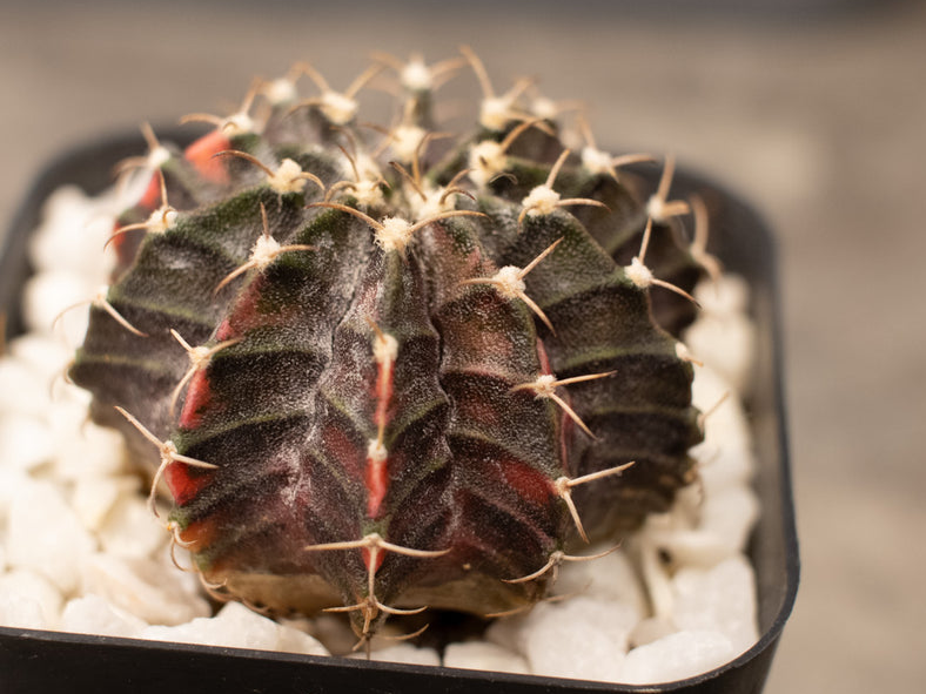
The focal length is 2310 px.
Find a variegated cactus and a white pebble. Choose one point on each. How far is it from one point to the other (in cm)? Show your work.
Variegated cactus: pixel (396, 347), depth ≈ 16.9 cm
White pebble: pixel (223, 631), depth ≈ 18.1 cm
Gap across the image ≈ 2.6 cm
Depth gap = 18.1 − 16.9 = 1.2 cm
Distance = √(gap across the image² + depth gap²) = √(2.6² + 1.2²) = 2.9 cm
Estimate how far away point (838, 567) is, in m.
0.257
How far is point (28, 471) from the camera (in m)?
0.202
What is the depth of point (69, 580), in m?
0.193
